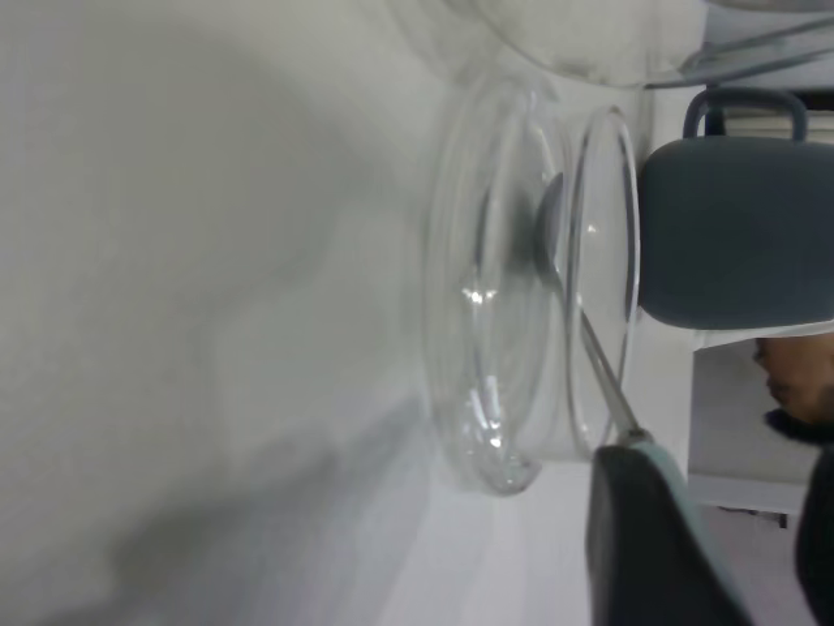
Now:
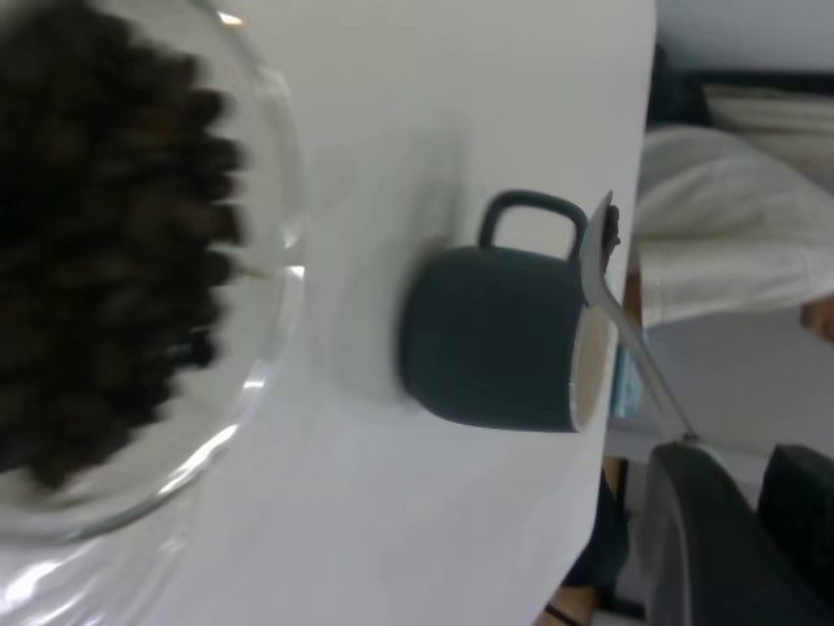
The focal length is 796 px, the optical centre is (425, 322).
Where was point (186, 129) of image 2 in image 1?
out of view
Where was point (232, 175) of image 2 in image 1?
out of view
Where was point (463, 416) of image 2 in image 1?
[707, 305]
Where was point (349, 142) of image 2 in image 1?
out of view
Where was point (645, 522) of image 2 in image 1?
on the gripper
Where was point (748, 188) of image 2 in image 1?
hidden
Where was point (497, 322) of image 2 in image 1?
[755, 190]
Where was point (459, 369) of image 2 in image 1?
[712, 246]
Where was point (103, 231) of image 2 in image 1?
out of view
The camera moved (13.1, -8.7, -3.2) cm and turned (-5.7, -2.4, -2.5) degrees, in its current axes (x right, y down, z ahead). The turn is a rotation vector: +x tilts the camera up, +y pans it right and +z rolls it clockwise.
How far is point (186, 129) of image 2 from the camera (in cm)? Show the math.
Same point in image 1: out of view, so can't triangulate
Depth ≈ 14.4 cm
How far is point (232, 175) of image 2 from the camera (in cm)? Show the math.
Same point in image 1: out of view, so can't triangulate
Depth ≈ 15.5 cm
